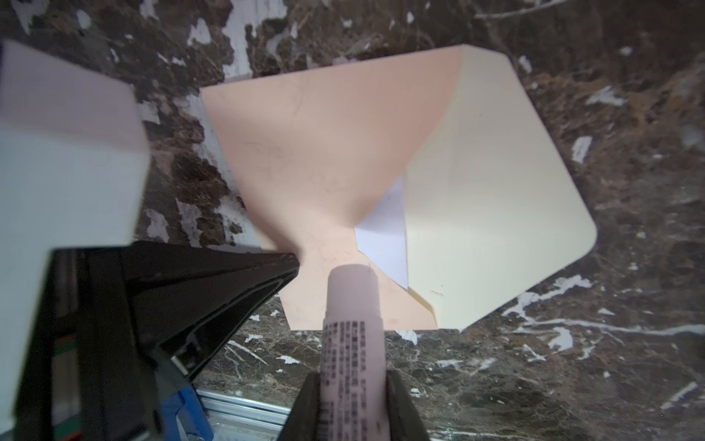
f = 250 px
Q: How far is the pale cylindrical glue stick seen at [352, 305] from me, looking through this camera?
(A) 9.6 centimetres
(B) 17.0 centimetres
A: A
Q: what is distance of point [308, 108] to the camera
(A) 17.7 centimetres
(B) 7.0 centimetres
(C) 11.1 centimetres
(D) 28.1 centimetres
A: C
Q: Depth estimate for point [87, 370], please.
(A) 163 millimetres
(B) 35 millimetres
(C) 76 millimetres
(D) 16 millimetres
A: C
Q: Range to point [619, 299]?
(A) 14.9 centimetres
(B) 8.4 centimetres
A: A
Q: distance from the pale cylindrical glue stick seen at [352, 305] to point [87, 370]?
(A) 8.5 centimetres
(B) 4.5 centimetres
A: A
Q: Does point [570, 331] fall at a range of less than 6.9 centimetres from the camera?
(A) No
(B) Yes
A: A
